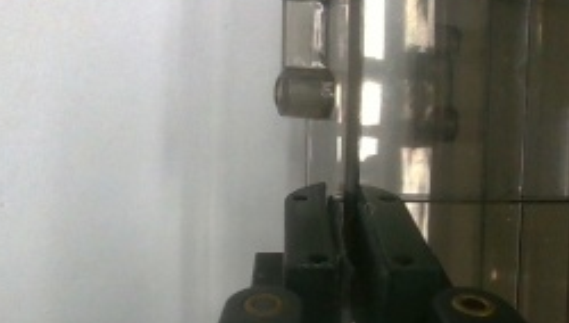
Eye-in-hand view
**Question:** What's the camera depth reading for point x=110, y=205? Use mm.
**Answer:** Close to 143 millimetres.

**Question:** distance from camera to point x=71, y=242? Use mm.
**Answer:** Roughly 139 millimetres from the viewpoint.

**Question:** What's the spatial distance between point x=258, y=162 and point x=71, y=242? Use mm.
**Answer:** I'd say 59 millimetres.

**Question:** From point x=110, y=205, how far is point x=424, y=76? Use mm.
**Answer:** roughly 103 millimetres

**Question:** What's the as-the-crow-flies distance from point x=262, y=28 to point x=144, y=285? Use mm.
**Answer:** About 87 millimetres.

